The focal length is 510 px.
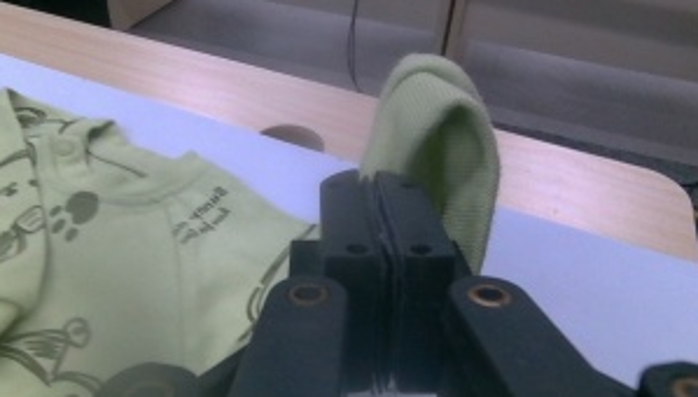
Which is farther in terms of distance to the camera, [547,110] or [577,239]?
[547,110]

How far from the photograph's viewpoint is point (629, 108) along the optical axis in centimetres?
145.1

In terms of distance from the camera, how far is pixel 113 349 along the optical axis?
200mm

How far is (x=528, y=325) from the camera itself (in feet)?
0.21

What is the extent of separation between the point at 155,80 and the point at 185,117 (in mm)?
96

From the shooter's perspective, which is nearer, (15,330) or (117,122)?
(15,330)

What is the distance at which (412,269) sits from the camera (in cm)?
7.5

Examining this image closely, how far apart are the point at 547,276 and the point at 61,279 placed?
0.22 m

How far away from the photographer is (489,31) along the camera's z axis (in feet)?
4.32

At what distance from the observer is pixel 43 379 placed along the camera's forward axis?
189 mm

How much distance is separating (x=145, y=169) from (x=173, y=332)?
10.7 cm

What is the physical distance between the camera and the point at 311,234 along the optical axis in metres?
0.25

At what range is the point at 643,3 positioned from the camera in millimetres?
1130

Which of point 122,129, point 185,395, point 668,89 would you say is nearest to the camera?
point 185,395

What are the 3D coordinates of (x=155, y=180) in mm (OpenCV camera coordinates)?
(-103, -9, 264)

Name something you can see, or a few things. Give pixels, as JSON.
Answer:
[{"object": "folded cuff", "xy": [435, 152]}]

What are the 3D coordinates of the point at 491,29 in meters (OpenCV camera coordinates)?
(0.365, -0.437, 1.309)

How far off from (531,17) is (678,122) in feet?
1.73
